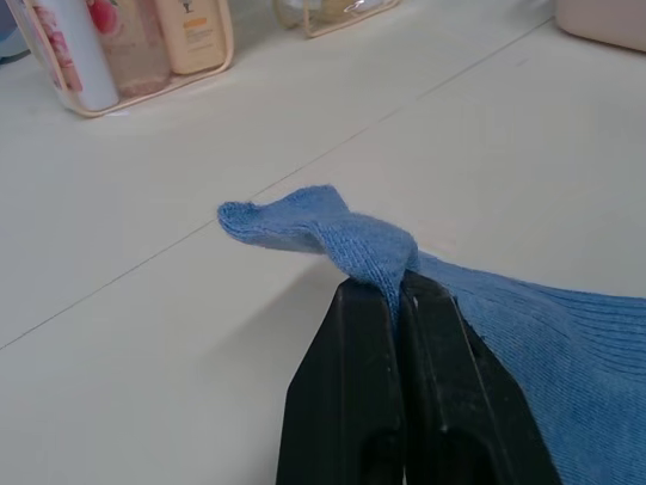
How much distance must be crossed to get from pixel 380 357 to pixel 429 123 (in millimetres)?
237

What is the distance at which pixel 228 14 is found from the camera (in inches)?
13.05

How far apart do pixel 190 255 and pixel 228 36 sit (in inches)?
7.69

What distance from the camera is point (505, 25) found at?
1.219ft

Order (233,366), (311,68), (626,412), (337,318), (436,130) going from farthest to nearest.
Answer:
(311,68) > (436,130) > (233,366) > (626,412) > (337,318)

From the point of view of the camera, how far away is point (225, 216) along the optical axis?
0.376 feet

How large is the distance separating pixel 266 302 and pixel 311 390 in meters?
0.130

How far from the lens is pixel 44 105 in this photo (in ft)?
1.145

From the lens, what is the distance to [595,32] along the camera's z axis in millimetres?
329

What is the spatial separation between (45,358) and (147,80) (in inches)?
8.22

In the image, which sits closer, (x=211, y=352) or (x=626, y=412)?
(x=626, y=412)

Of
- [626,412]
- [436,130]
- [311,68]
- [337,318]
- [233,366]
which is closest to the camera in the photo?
[337,318]

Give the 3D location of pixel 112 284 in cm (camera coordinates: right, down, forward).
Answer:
(-9.2, 1.9, 21.0)

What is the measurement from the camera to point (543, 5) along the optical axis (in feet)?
1.296

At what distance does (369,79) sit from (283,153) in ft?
0.332

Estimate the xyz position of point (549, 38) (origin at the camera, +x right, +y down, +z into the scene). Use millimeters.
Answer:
(172, -155, 348)

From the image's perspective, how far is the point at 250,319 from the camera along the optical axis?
18.7cm

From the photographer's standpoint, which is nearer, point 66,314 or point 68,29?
point 66,314

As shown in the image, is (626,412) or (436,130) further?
(436,130)

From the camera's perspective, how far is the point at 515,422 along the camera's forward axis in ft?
0.193

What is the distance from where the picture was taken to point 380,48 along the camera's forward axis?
36.3 centimetres

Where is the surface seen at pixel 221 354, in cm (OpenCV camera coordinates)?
(-3.8, 4.1, 17.7)

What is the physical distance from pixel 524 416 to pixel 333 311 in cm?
3.1
